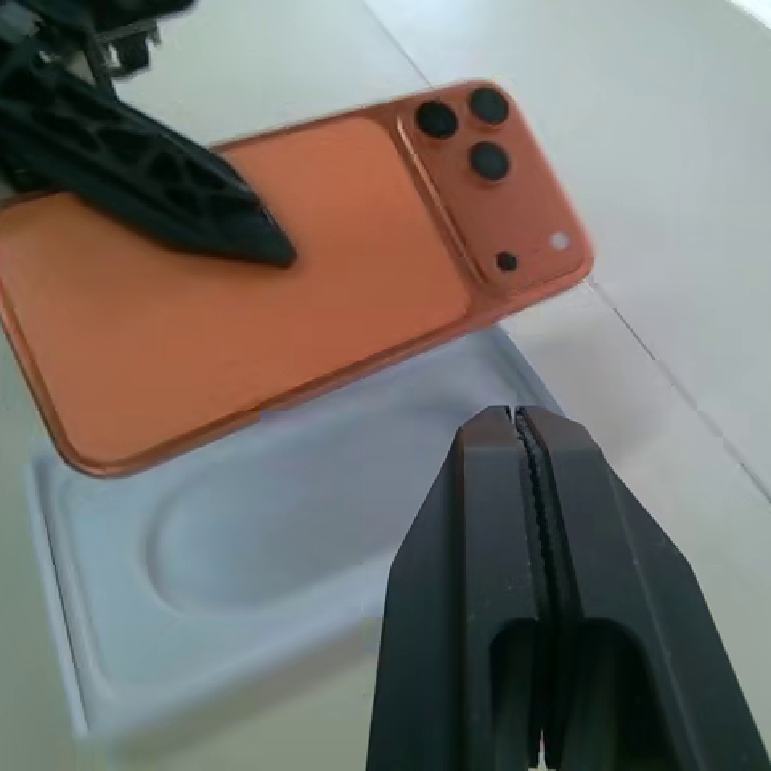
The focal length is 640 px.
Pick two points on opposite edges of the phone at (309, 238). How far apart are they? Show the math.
Real span ≈ 15.8 cm
Opposite edges: (17, 359), (537, 145)
Apparent span = √((537 - 17)² + (359 - 145)²) = 562 px
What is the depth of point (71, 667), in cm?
18.0
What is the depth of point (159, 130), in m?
0.155
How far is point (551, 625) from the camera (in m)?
0.060
